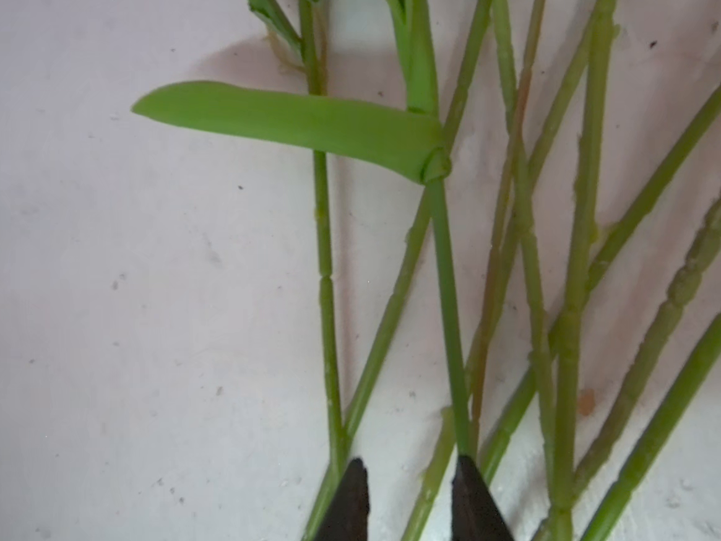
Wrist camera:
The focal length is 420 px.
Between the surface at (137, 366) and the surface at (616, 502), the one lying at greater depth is the surface at (137, 366).
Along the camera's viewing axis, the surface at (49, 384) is 19.7 cm out.
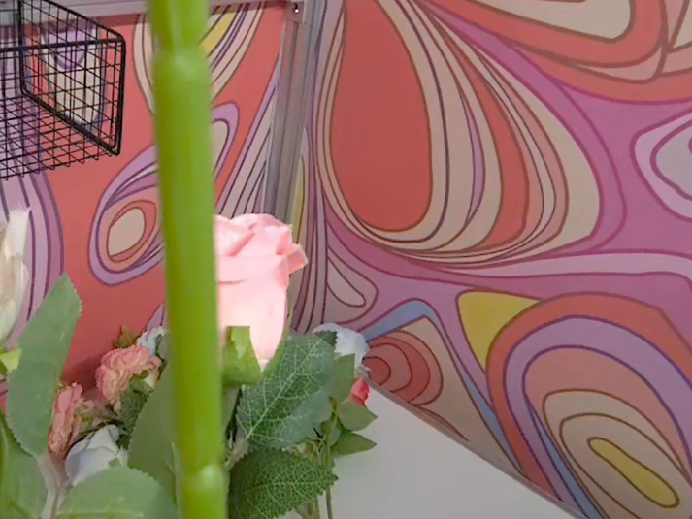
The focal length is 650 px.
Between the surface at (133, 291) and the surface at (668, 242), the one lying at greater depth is the surface at (133, 291).
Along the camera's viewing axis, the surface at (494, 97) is 75.9 cm out.
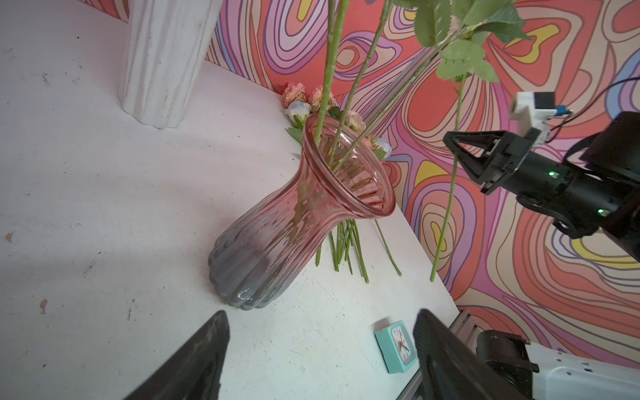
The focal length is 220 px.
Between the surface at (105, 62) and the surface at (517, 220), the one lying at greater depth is the surface at (517, 220).
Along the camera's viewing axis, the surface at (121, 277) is 21.9 cm out.
